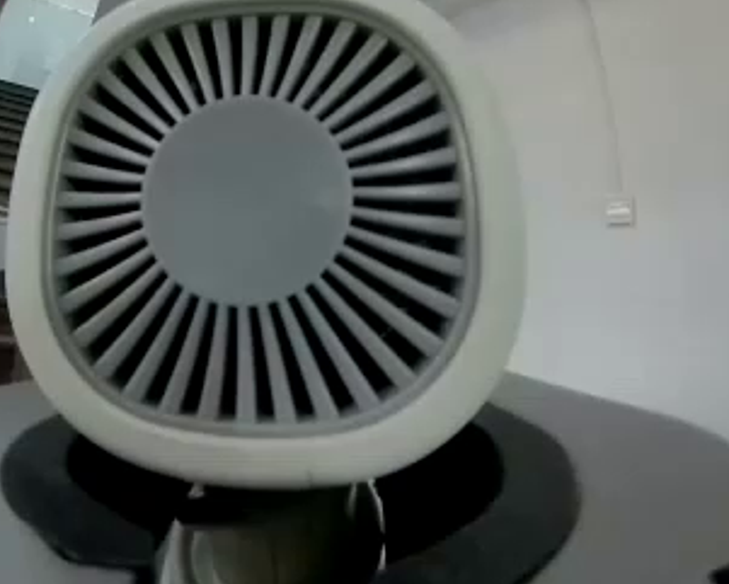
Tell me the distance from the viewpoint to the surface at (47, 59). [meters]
Around 2.567 meters
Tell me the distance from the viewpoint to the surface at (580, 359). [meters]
Around 1.075 meters
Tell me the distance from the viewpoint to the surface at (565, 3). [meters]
Around 0.937 meters
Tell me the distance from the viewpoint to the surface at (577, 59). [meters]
Around 0.962 meters
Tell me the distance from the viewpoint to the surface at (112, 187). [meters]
Around 0.056 meters
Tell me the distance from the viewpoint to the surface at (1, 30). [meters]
Around 2.115 meters
